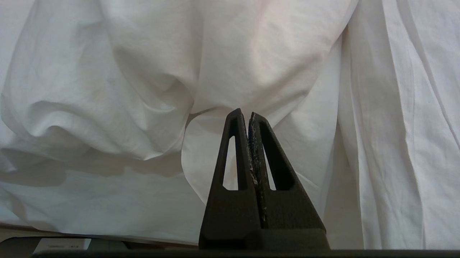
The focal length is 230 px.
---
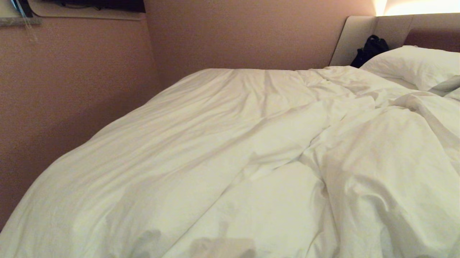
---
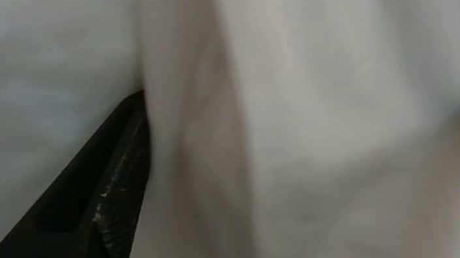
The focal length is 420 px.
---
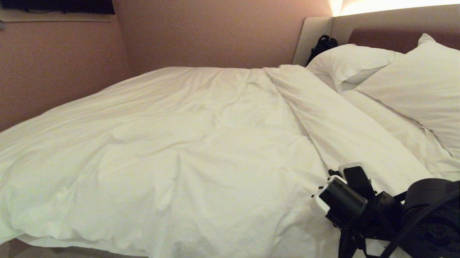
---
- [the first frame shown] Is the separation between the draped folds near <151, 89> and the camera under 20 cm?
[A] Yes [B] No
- A
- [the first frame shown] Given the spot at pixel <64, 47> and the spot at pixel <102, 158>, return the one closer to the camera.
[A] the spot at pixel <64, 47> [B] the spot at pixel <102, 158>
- A
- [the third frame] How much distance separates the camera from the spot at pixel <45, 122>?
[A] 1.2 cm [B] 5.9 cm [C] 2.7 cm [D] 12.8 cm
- D
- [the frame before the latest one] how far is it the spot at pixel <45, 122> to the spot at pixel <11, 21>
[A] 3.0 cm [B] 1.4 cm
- A
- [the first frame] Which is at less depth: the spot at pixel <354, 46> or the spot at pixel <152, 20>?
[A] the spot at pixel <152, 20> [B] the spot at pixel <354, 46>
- A
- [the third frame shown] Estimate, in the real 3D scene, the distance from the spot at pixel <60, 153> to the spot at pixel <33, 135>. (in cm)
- 1.0 cm
